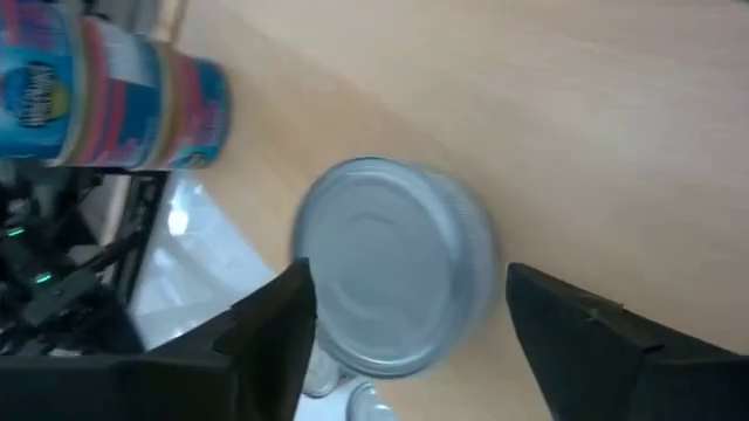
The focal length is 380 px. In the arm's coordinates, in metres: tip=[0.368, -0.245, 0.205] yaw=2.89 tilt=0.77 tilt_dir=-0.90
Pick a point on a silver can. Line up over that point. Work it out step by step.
Silver can: pixel (393, 281)
Where the gripper would land: (438, 274)
Offset right in the image ≈ -0.016 m
Offset up in the image ≈ -0.003 m
Image right, in the arm's axes = (cos(yaw), sin(yaw)) = (cos(2.89), sin(2.89)) = (-0.969, 0.249)
Image up, in the arm's axes = (-sin(yaw), cos(yaw)) = (-0.249, -0.969)
Move = offset right × image right + offset up × image up = -0.016 × (-0.969, 0.249) + (-0.003) × (-0.249, -0.969) = (0.016, -0.001) m
Target = tip + move = (0.368, -0.245) + (0.016, -0.001) = (0.384, -0.246) m
Length of the move = √(0.016² + (-0.001)²) = 0.016 m
Lined up to begin with (within 0.02 m)? 0.016 < 0.02, so yes
